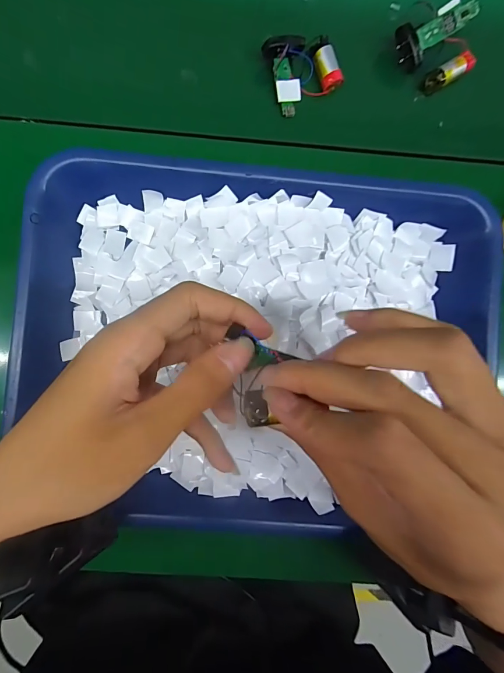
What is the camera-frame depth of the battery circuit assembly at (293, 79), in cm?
26.6
